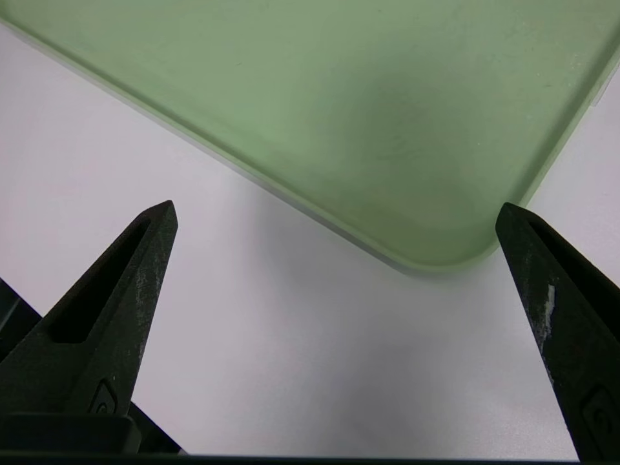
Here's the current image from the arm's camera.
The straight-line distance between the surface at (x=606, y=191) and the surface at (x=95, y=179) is 276 millimetres.
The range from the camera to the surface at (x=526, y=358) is 186 millimetres.
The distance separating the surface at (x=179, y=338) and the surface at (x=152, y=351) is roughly 19 millimetres.
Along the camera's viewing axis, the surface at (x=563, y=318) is 87 millimetres out.
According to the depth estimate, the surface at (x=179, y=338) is 229 millimetres from the camera.
